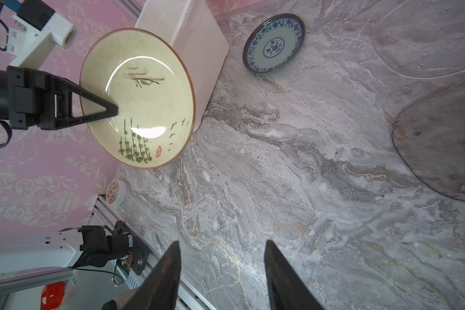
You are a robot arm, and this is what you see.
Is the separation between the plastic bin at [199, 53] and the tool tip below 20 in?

Yes.

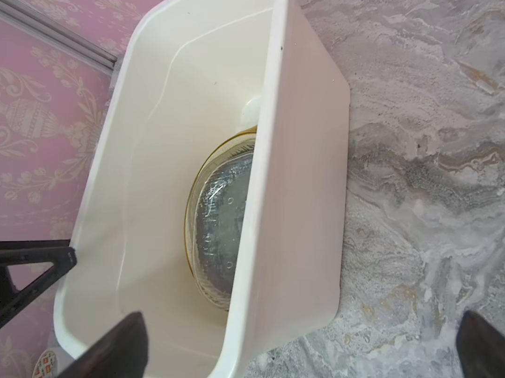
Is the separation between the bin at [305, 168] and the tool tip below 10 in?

Yes.

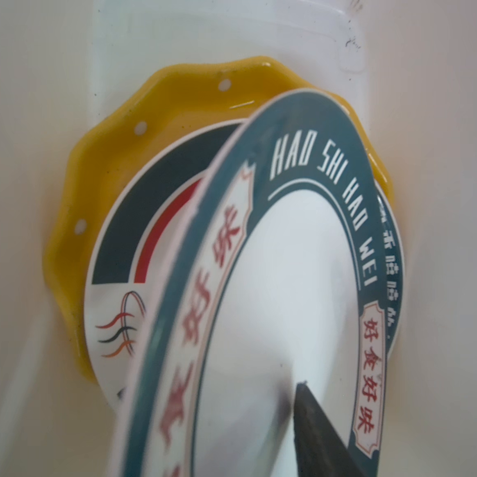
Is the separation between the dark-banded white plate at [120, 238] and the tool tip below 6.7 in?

Yes.

